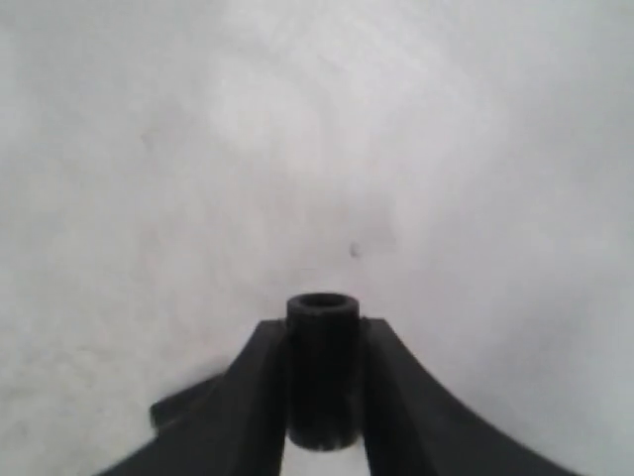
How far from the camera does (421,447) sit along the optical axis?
0.066 metres

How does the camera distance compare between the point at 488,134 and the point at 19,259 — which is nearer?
the point at 19,259

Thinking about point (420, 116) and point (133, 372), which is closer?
point (133, 372)

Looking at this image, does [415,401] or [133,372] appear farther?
[133,372]

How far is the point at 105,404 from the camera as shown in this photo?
188 mm

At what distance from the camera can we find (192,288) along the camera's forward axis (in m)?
0.201

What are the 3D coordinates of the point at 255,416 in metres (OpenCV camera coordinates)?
(-0.010, 0.031, 0.076)

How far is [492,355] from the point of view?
0.225 metres

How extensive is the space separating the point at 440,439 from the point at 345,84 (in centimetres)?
18.4

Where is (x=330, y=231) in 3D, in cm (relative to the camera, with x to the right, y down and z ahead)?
(0.6, 0.7, 21.7)

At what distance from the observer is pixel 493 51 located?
248 millimetres

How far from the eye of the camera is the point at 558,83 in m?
0.253

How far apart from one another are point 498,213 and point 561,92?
0.075 m

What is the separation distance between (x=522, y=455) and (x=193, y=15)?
21.0cm

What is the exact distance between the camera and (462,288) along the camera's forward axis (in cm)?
22.7

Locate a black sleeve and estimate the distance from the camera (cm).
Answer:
[322, 372], 10.2 cm

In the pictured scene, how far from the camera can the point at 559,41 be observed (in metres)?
0.257

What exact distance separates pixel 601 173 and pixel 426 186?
0.318ft
